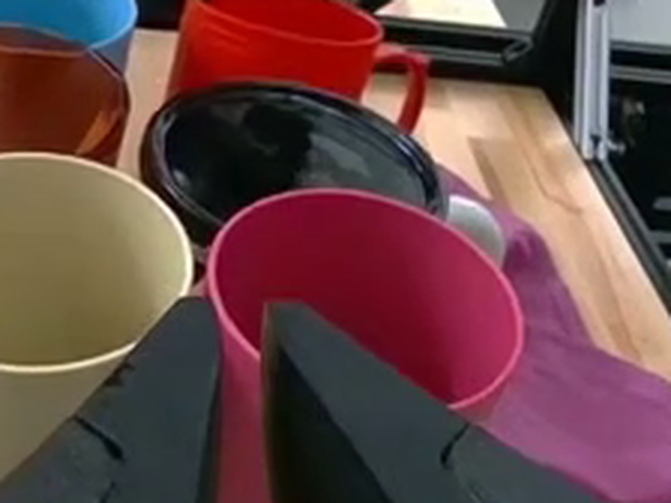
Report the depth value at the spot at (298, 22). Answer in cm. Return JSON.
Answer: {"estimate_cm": 42.9}
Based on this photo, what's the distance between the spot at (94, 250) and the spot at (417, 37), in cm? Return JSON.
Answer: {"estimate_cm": 70.1}
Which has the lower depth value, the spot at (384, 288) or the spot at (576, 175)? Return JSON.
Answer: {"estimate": "spot at (384, 288)"}
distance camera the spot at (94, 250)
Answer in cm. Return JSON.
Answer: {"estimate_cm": 25.5}
